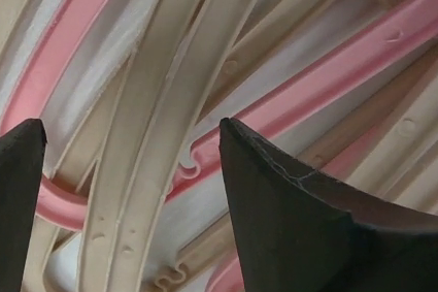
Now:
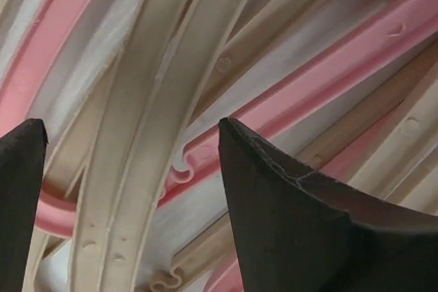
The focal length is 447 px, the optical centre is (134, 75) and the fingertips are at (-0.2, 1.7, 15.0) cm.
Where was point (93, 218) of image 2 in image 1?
[103, 211]
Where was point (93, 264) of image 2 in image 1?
[102, 256]
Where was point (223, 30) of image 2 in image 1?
[230, 33]
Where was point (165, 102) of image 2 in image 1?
[175, 100]
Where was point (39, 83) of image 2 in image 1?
[55, 81]
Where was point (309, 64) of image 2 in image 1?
[312, 67]
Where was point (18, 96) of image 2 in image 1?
[34, 93]
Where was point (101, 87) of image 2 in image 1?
[113, 86]
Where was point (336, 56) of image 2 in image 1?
[337, 59]
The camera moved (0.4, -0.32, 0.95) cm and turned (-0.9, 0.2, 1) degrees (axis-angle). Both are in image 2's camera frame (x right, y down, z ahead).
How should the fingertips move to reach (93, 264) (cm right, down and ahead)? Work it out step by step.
Match in image 1: (102, 256)
Lens distortion: small
Corrected for the turn = (102, 256) rotated by (0.9, -0.2, -1) degrees = (104, 248)
Disparity in y = 248 − 264 = -16 px
Pixels from centre = 248 − 75 = 173 px
Depth = (focal length × move down − pixels from centre × move ahead) / disparity = (447 × (-0.32) − 173 × 0.95) / (-16) = (-143.04 − 164.35) / (-16) = -307.39 / (-16) = 19.2 cm
Right of the camera = (x − centre x) × depth / focal length = (93 − 134) × 19.2 / 447 = -1.8 cm
Down from the camera = (y − centre y) × depth / focal length = (264 − 75) × 19.2 / 447 = 8.1 cm
Offset = (right, down, depth) − fingertips = (-1.8, 8.1, 19.2) − (-0.2, 1.7, 15.0) = (-1.6, 6.4, 4.2) cm
Would the fingertips close on that exact spot? no
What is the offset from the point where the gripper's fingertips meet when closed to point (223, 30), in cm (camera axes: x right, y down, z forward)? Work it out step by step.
Match in image 1: (230, 33)
Lens distortion: small
Corrected for the turn = (230, 33) rotated by (0.9, -0.2, -1) degrees = (228, 24)
Disparity in y = 24 − 30 = -6 px, too small to triangulate
Estimated depth ≈ 15.1 cm
Right of the camera = (x − centre x) × depth / focal length = (223 − 134) × 15.1 / 447 = 3.0 cm
Down from the camera = (y − centre y) × depth / focal length = (30 − 75) × 15.1 / 447 = -1.5 cm
Offset = (right, down, depth) − fingertips = (3.0, -1.5, 15.1) − (-0.2, 1.7, 15.0) = (3.2, -3.2, 0.1) cm
Would the fingertips close on that exact spot? no
